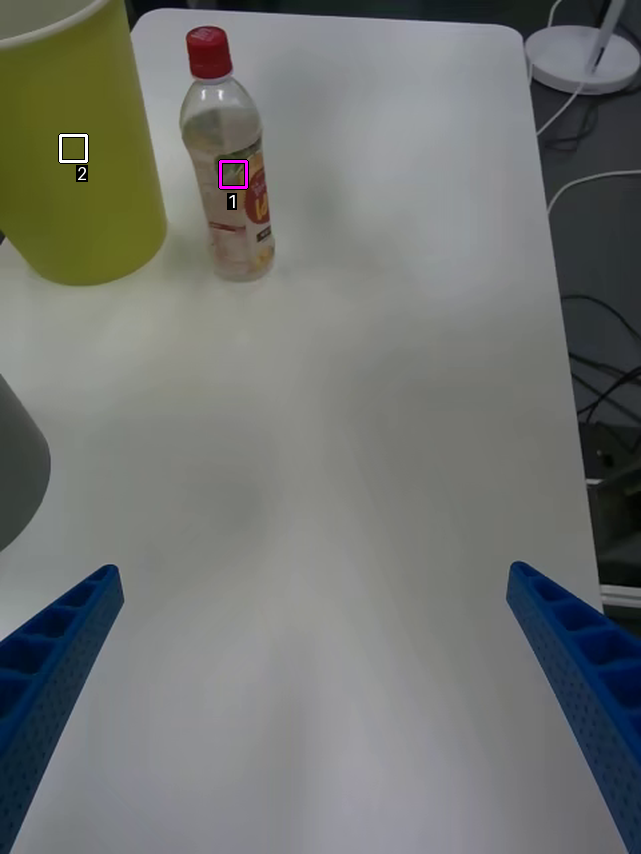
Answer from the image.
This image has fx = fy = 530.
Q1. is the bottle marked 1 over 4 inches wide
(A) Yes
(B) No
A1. B

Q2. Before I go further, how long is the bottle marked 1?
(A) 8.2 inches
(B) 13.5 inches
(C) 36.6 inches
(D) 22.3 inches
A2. A

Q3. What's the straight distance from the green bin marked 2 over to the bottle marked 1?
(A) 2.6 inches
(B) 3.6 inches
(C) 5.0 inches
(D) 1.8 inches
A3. C

